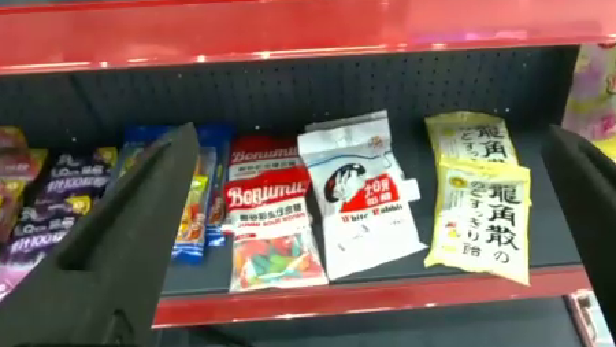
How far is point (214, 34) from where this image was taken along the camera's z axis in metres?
0.280

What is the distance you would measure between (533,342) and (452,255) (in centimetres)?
48.9

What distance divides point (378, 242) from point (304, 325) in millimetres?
431

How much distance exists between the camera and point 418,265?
0.603 m

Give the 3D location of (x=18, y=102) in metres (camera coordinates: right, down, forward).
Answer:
(-0.447, -0.111, 0.723)

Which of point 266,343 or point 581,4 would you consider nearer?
point 581,4

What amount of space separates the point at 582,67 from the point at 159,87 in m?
0.635

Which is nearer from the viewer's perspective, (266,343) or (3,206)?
(3,206)

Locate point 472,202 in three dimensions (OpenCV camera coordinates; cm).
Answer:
(23.5, 4.2, 63.6)

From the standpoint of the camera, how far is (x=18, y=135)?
77.6 cm

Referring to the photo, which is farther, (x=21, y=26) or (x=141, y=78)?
(x=141, y=78)

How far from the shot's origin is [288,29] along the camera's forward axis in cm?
27.9

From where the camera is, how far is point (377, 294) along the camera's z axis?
1.964 ft

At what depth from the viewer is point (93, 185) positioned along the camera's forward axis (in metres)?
0.708

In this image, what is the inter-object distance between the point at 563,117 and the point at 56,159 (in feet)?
2.720

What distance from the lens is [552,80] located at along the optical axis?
0.717 metres

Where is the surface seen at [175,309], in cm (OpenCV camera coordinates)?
(-17.1, 17.6, 60.7)

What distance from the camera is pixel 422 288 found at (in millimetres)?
596

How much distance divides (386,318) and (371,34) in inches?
31.27

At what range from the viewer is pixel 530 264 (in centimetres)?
59.8

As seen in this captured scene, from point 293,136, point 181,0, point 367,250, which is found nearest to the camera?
point 181,0

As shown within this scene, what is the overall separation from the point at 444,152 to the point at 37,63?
0.567 metres

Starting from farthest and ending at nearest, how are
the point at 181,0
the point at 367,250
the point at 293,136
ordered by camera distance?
the point at 293,136, the point at 367,250, the point at 181,0
